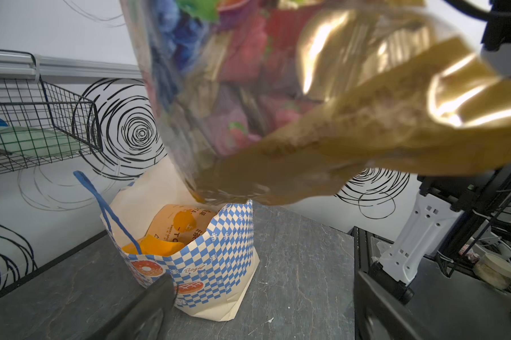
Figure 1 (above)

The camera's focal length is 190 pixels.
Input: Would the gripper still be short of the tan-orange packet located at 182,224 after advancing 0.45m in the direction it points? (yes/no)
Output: no
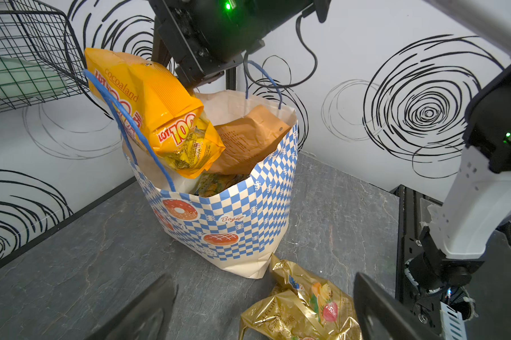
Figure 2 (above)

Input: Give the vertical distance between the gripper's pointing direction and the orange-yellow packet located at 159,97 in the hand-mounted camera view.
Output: up by 0.068m
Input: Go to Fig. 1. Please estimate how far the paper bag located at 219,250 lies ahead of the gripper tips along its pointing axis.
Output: 0.169m
